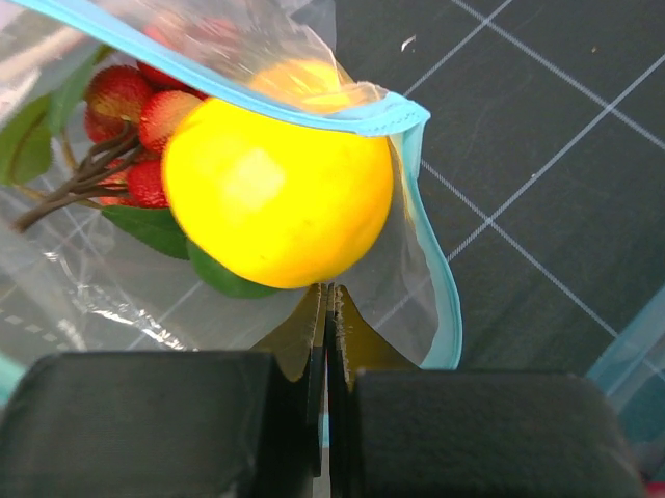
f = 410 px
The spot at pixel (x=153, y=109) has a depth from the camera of 7.9 inches.
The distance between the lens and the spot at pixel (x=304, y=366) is 3.0 inches.
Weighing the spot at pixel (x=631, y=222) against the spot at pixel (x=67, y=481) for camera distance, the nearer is the spot at pixel (x=67, y=481).
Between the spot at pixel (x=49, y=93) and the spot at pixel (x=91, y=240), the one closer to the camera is the spot at pixel (x=49, y=93).
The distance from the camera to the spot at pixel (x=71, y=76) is 6.9 inches.
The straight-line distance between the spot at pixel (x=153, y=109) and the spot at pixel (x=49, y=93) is 1.7 inches.
